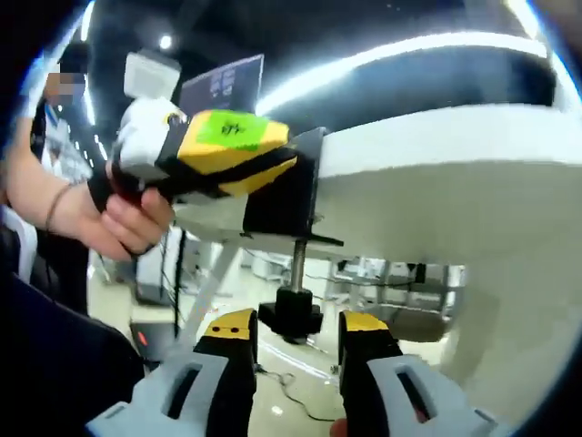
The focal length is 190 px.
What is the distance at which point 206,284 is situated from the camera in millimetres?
585

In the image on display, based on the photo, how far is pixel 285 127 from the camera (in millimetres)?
79

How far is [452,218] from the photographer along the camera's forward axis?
9.2 centimetres

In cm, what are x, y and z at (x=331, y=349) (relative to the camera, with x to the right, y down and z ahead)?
(25.0, 103.4, 125.7)

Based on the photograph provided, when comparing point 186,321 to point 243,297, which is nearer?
point 186,321

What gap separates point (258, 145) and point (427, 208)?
0.09 m

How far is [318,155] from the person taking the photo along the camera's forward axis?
0.280 ft

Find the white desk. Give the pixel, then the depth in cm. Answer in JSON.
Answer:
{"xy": [436, 173], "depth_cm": 5.7}

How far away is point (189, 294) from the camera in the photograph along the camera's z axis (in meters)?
1.82

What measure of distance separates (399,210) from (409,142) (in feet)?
0.17

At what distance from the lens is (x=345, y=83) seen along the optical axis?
2.17 metres

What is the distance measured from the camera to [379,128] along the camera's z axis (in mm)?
69

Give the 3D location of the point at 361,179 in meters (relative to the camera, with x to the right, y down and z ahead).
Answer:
(0.026, -0.017, 0.078)

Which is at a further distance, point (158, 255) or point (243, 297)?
point (243, 297)

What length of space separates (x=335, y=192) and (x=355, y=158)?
25 mm

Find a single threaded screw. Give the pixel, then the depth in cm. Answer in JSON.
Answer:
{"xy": [297, 265], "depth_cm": 10.9}

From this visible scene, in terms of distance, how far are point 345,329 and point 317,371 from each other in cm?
121.8

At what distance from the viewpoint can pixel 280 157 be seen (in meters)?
0.09

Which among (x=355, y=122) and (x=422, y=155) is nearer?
(x=422, y=155)
